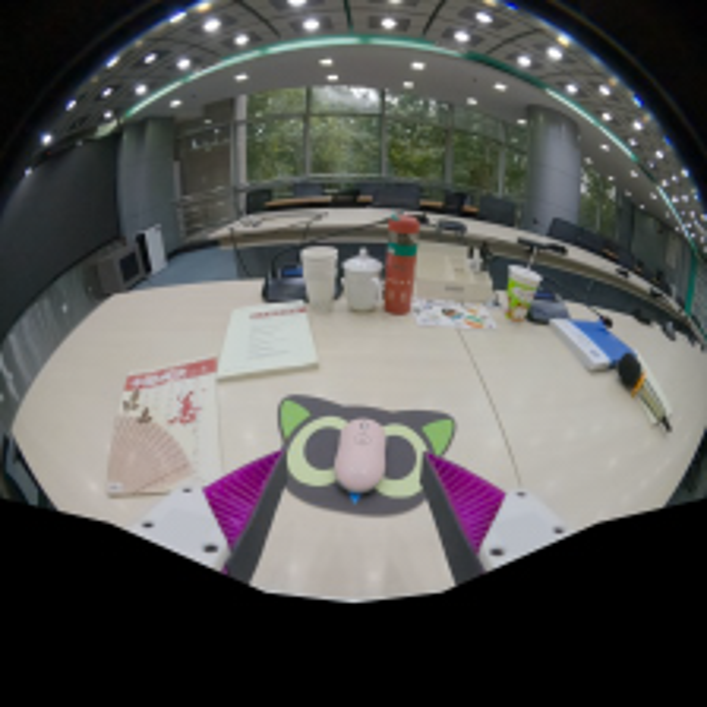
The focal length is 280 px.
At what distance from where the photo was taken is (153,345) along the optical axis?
52.1 cm

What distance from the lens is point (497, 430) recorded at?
1.172 feet

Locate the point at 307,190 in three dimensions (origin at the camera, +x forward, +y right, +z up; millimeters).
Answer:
(3643, -701, 2455)

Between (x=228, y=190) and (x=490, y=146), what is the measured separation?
16.667ft

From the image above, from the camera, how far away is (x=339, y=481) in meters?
0.284

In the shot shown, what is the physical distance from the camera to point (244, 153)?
12.174 ft

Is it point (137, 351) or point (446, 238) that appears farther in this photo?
point (446, 238)

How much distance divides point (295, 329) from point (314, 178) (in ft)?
15.759

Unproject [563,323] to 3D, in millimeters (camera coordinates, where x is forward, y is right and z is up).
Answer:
(590, 573, 80)

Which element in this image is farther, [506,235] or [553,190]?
[553,190]

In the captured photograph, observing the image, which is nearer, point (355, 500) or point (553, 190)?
point (355, 500)

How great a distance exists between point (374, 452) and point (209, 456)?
0.709 ft

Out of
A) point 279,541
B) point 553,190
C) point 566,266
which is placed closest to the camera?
point 279,541

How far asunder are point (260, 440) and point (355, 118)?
5.310 m

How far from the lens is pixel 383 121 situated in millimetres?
3574

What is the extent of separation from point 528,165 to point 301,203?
11.748 feet

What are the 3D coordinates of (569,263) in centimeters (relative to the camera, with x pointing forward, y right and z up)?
(152.8, 164.7, 68.0)

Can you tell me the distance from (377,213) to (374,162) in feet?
9.995

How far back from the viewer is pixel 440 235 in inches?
60.92

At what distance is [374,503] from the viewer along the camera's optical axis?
0.277 metres

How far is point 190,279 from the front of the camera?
288.3cm

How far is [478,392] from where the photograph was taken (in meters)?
0.422

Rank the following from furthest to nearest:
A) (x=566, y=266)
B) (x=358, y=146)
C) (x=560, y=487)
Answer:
(x=358, y=146) → (x=566, y=266) → (x=560, y=487)
